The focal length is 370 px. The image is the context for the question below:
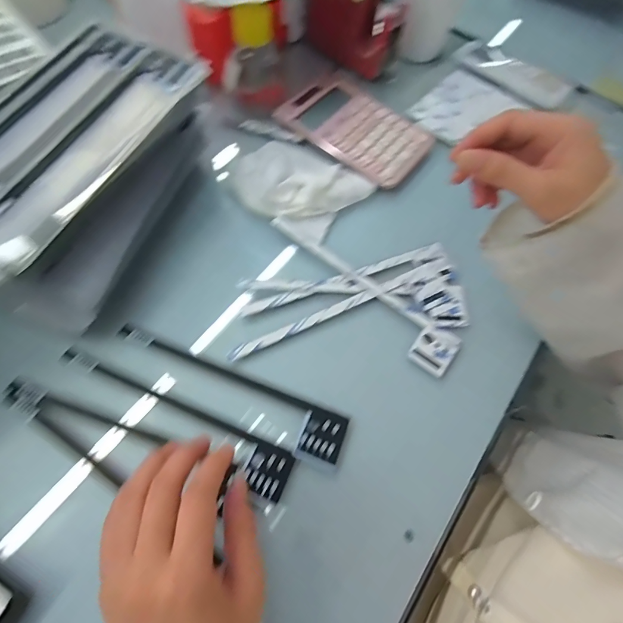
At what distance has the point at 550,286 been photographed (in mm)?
287

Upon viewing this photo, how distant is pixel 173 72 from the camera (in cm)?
32.6

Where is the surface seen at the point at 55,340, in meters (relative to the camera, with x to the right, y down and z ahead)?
(-0.227, 0.026, 0.324)

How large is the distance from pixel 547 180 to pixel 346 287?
0.607 ft

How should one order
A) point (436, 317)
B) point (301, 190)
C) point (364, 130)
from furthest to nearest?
point (364, 130) → point (301, 190) → point (436, 317)

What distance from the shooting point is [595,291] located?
0.278 m

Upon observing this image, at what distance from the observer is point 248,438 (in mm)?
304

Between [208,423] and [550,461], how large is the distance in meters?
0.297

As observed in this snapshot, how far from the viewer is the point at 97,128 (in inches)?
11.77

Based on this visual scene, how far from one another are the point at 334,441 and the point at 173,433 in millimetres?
135

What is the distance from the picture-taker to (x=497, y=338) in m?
0.353

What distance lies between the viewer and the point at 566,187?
247 mm

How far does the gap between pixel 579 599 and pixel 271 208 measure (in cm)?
38.8

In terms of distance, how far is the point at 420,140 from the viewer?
454mm

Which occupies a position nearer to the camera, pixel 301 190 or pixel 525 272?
pixel 525 272

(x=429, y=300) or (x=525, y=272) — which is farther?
(x=429, y=300)

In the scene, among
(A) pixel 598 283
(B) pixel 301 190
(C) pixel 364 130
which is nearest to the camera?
(A) pixel 598 283

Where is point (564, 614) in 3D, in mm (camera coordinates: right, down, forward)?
(151, 180, 218)

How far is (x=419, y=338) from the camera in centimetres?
35.3

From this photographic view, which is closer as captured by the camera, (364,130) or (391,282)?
(391,282)

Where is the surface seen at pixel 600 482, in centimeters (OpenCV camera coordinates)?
(20.2, 12.0, 25.6)

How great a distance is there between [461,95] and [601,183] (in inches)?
13.36

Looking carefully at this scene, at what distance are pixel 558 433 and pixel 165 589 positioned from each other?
364 millimetres
